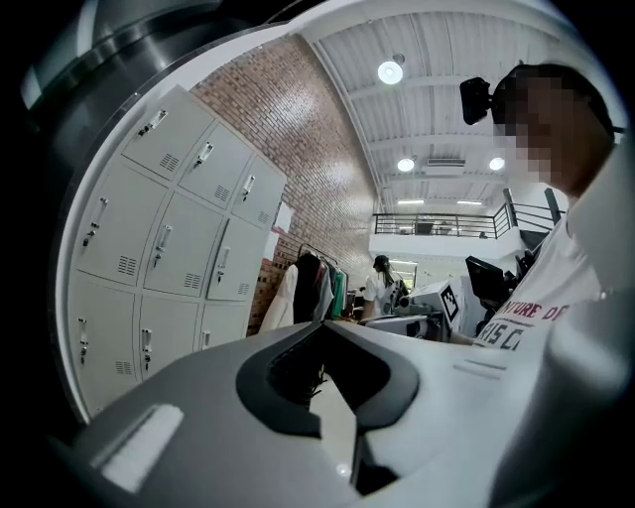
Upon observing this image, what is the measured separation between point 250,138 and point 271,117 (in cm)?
47.6

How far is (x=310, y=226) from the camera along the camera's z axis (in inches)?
83.82

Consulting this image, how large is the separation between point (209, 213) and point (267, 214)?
1.219ft

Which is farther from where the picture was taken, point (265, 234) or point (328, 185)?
point (328, 185)

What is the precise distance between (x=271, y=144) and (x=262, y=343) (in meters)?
1.859

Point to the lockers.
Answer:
(160, 248)

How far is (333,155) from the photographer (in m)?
2.639

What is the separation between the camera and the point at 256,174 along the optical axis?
32.53 inches

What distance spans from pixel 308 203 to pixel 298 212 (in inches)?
10.56

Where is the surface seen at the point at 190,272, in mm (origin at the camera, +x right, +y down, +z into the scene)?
(-581, 91, 555)

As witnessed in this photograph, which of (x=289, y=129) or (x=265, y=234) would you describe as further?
(x=289, y=129)

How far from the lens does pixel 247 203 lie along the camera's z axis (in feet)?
2.626

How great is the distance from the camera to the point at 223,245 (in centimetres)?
69.2

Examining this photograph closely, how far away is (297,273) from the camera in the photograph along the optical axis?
1465 millimetres

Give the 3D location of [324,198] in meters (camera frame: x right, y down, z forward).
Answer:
(0.115, -0.907, 2.445)

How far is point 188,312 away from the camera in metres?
0.537

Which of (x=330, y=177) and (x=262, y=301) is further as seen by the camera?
(x=330, y=177)

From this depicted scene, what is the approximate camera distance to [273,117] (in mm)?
1332
